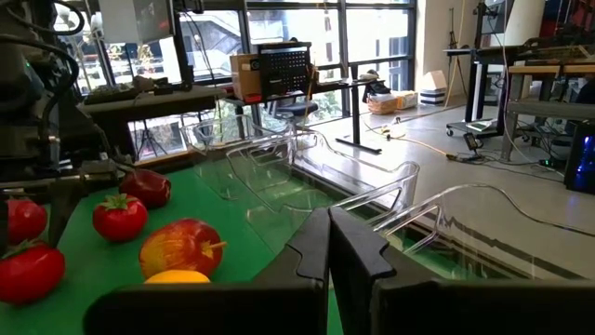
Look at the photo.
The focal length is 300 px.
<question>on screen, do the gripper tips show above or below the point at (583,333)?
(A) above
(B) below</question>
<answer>A</answer>
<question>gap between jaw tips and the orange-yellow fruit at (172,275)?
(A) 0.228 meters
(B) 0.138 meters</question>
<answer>A</answer>
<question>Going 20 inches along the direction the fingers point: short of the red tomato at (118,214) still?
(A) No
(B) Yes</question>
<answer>A</answer>
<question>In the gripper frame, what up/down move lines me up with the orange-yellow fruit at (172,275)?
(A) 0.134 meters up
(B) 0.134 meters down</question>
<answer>B</answer>
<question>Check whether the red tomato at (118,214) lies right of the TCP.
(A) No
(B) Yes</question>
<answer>A</answer>
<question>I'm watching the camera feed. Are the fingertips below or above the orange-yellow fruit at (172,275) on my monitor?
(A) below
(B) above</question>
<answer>B</answer>
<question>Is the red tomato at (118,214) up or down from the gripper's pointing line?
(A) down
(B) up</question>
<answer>A</answer>
